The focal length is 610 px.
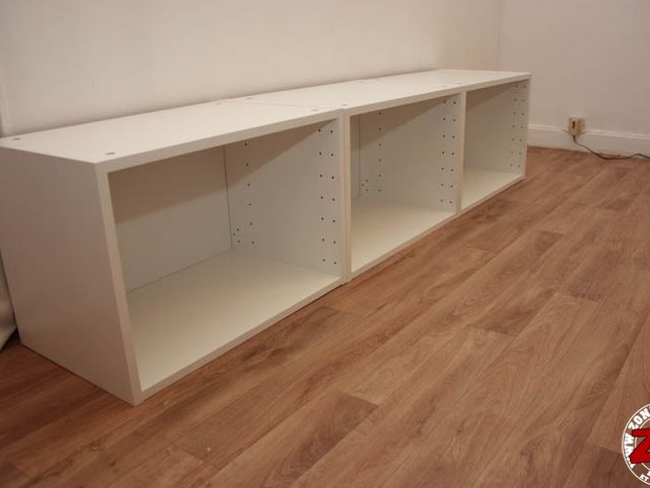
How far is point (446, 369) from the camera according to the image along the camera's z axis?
3.58 ft

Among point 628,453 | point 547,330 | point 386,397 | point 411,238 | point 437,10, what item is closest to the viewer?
point 628,453

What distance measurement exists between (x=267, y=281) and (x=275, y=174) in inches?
10.1

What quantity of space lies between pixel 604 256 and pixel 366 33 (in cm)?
102

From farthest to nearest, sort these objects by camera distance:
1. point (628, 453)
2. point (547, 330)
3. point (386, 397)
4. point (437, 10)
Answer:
1. point (437, 10)
2. point (547, 330)
3. point (386, 397)
4. point (628, 453)

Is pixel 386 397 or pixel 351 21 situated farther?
pixel 351 21

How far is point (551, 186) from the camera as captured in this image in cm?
225

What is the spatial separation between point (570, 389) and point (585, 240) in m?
0.78

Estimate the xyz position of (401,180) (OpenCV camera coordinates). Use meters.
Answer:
(0.25, -0.21, 1.97)

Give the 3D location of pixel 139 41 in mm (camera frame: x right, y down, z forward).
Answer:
(-396, -432, 1317)

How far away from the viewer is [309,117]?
4.08 ft

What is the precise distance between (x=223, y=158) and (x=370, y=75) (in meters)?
0.74

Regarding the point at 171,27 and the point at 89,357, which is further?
the point at 171,27

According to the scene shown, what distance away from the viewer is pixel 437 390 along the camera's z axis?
3.38 ft

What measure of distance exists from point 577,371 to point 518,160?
4.57ft

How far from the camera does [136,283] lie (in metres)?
1.41

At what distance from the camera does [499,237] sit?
1.73m

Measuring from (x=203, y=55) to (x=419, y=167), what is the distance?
78 centimetres

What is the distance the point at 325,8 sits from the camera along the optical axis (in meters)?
1.80

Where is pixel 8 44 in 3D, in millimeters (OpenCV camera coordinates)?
(-568, -357, 1111)

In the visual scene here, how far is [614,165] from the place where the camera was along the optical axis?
2.54 m

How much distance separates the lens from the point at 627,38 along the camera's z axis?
260 centimetres
